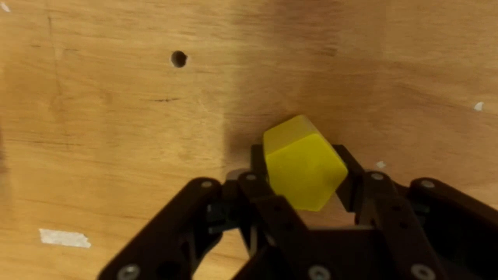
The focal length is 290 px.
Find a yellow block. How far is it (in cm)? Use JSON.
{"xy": [307, 171], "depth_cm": 13.9}
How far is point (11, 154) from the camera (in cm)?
20.5
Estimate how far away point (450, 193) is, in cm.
11.3
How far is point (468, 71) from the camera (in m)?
0.152
